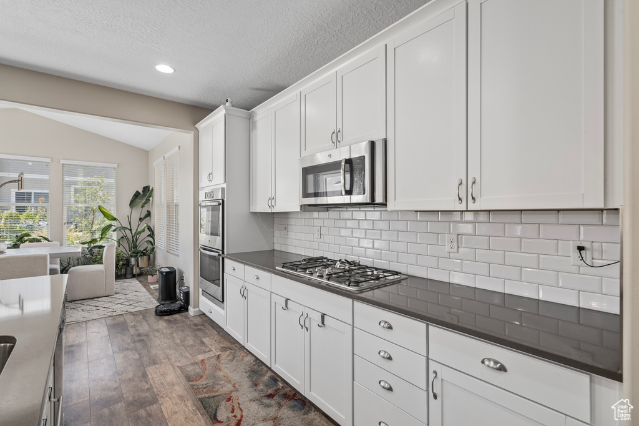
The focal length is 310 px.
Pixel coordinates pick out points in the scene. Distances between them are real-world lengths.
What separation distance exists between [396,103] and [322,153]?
710mm

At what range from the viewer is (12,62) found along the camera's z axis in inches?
108

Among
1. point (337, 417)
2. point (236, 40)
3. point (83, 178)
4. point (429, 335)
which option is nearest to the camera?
point (429, 335)

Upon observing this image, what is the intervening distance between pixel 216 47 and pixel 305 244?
76.8 inches

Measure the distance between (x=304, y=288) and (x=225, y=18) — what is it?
1952 millimetres

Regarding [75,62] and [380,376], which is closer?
[380,376]

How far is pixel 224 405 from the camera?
2.18m

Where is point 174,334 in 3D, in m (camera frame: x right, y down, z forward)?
(-1.62, 1.36, 3.44)

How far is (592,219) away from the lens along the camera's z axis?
141 cm

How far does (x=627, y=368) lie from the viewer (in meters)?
0.67

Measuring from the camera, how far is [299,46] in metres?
2.49

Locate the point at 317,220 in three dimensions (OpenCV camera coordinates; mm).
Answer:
(-22, 72, 3066)

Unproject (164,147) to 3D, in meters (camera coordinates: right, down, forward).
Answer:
(-2.95, -1.24, 5.85)

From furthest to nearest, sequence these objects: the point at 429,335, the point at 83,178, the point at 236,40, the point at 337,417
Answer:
the point at 83,178
the point at 236,40
the point at 337,417
the point at 429,335

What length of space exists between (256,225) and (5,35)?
8.36 feet

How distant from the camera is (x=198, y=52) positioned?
2.58 meters

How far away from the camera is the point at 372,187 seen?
2.02 metres

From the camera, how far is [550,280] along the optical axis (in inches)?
60.4

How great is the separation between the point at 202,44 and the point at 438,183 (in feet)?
6.93

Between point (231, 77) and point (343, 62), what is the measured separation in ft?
4.39

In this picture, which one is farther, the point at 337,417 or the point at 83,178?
the point at 83,178

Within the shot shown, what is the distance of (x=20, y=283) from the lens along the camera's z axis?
2004 millimetres

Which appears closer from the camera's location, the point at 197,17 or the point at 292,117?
the point at 197,17
